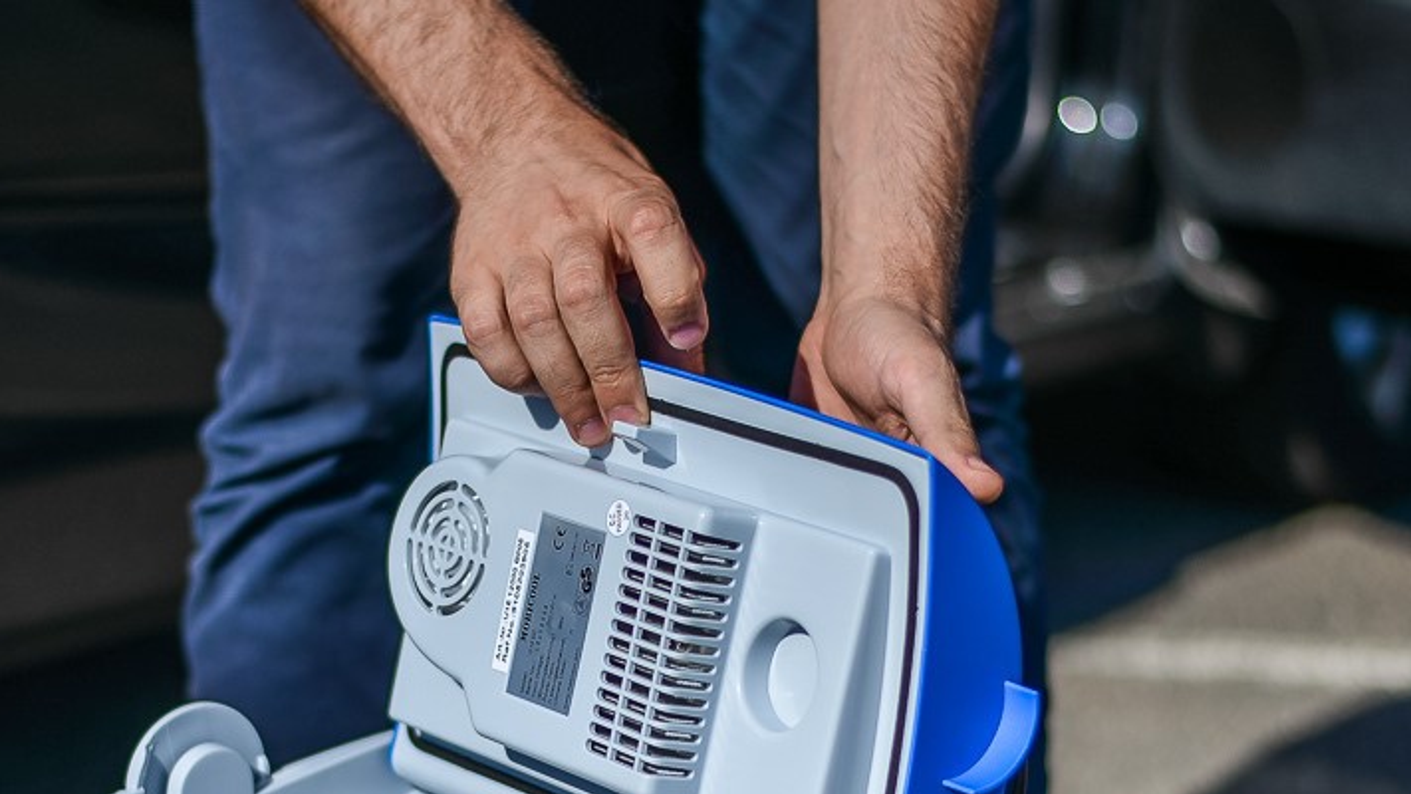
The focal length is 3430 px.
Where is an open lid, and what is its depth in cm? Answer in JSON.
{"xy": [711, 654], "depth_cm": 193.1}
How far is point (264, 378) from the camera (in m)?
2.268
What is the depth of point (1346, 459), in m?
4.221
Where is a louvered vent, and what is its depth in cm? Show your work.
Position in the image: (663, 650)
Edge pixels: (643, 773), (685, 530)
Size in the image = sqrt((685 - 643)**2 + (773 - 530)**2) = 247 px
Physical size ~ 13.9 cm
Distance from the camera = focal length * physical size / size in the image = 3430 * 13.9 / 247 = 193.0 cm
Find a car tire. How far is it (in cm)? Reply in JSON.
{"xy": [1330, 401], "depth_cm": 413.7}
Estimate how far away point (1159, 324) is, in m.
3.893
